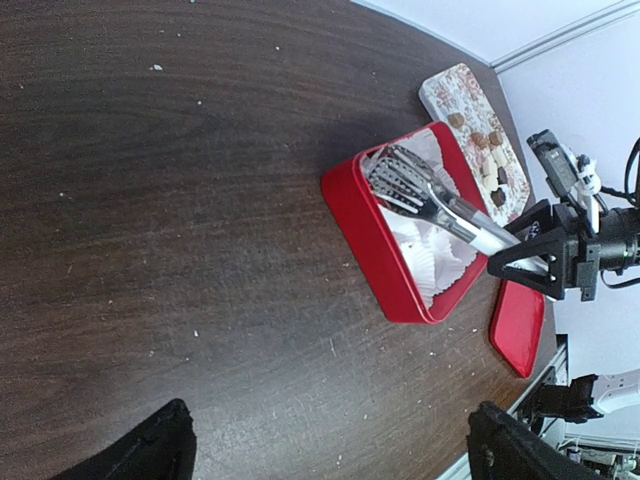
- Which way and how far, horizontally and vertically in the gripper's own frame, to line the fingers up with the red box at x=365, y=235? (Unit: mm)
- Move the gripper 31 millimeters to the right and 31 millimeters down.
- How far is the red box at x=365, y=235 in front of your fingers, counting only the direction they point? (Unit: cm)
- Something like 23.1 centimeters.
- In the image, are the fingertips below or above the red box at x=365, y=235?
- The fingertips appear below the red box at x=365, y=235 in the image.
